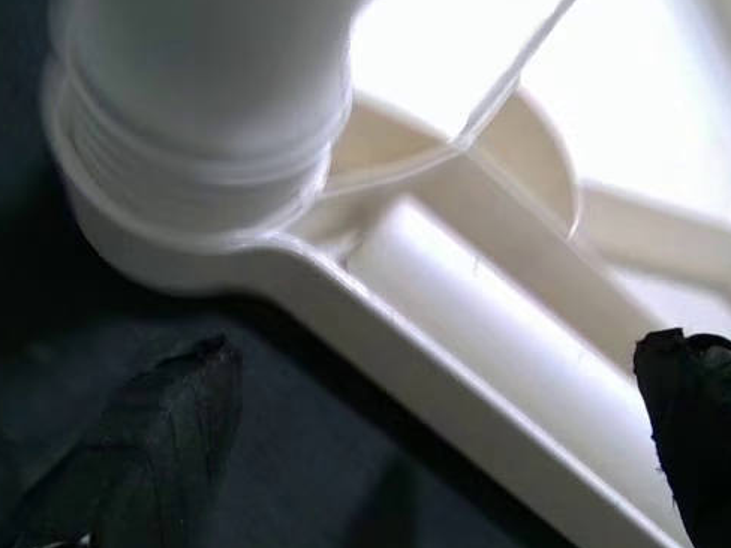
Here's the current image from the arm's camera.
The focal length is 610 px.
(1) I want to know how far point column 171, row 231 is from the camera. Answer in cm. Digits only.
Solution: 12.0
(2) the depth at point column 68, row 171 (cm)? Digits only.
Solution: 11.1
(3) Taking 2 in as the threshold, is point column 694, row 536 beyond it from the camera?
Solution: yes
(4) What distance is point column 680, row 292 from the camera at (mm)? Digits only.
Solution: 206
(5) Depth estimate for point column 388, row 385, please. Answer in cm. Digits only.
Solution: 14.0
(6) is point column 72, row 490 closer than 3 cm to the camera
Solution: no
